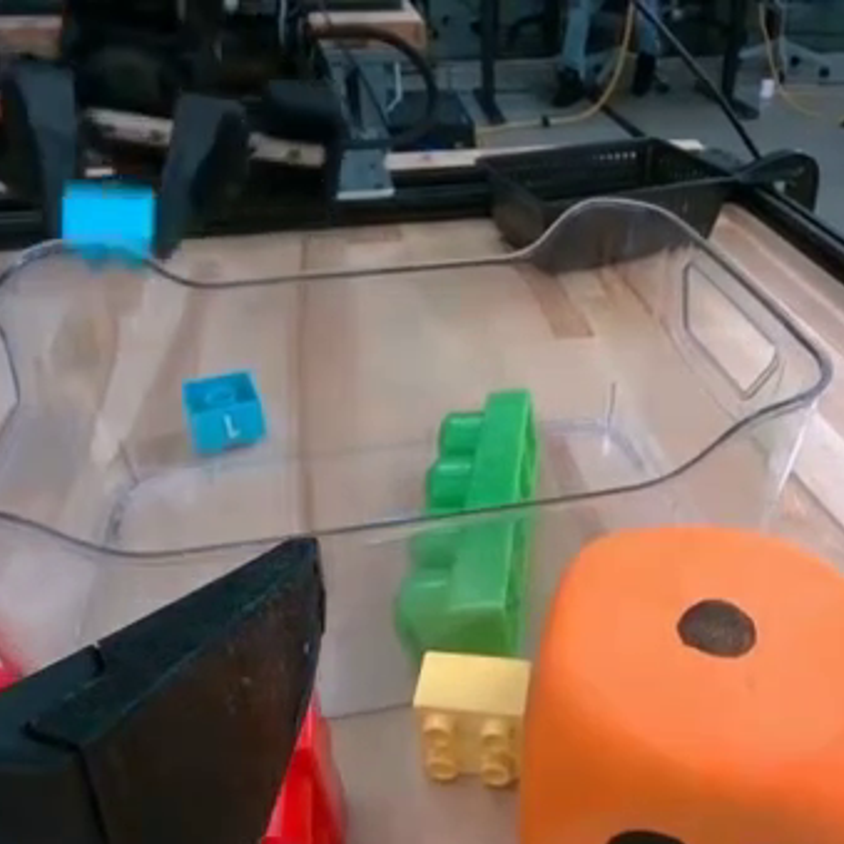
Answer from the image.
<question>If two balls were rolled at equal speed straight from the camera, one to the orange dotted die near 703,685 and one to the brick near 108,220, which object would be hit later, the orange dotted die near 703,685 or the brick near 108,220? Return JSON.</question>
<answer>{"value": "the brick"}</answer>
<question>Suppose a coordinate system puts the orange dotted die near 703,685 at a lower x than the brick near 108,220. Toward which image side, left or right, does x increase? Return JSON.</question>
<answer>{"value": "left"}</answer>
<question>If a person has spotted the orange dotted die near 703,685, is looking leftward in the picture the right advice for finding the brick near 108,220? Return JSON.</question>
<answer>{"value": "yes"}</answer>
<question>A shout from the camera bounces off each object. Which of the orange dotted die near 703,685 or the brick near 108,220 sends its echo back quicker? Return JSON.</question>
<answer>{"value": "the orange dotted die"}</answer>
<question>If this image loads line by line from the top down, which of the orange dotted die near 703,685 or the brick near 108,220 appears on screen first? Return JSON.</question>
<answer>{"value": "the brick"}</answer>
